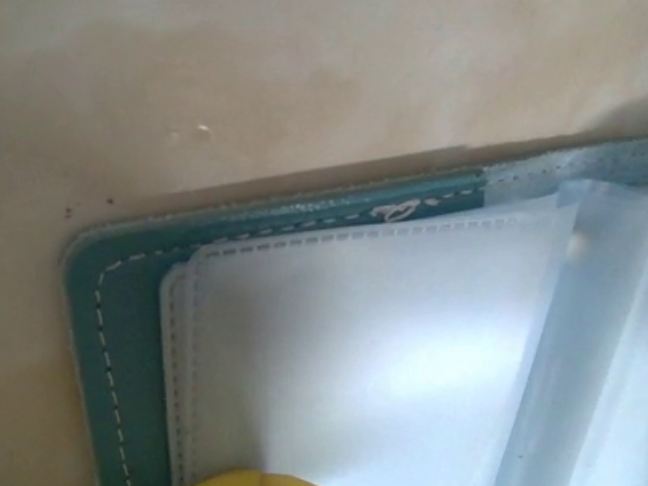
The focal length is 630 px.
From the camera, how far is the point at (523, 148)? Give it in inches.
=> 3.8
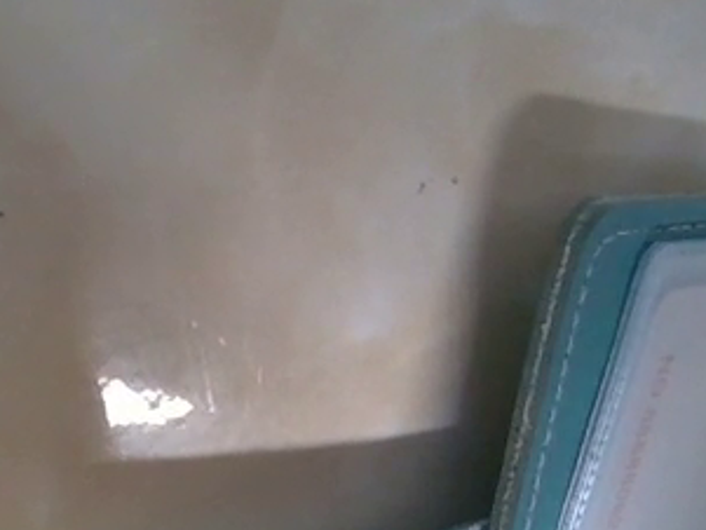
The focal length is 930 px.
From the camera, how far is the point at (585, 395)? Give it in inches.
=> 4.5
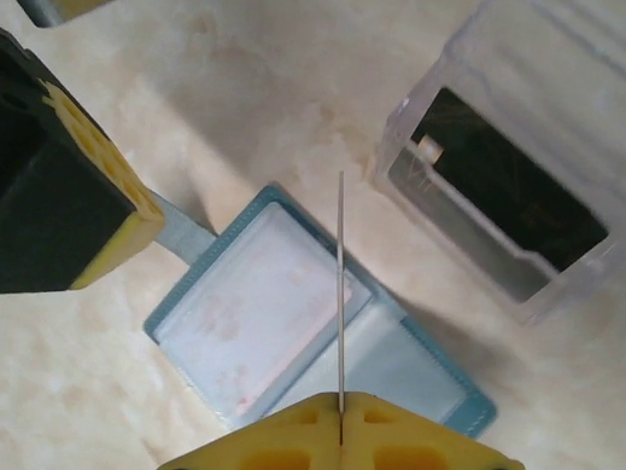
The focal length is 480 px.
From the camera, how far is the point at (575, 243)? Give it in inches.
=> 6.6
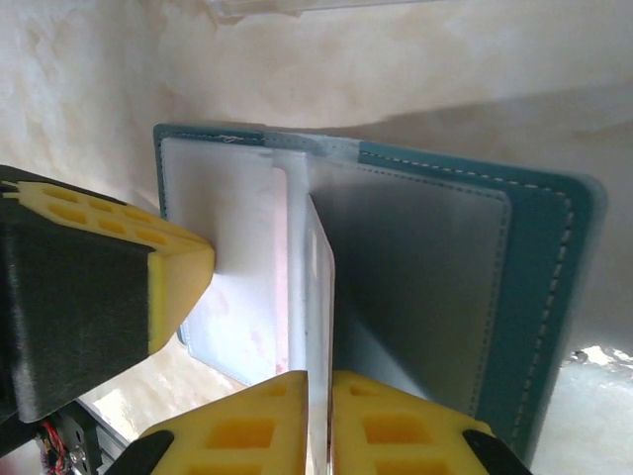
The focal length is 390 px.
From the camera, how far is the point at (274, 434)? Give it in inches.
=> 2.5
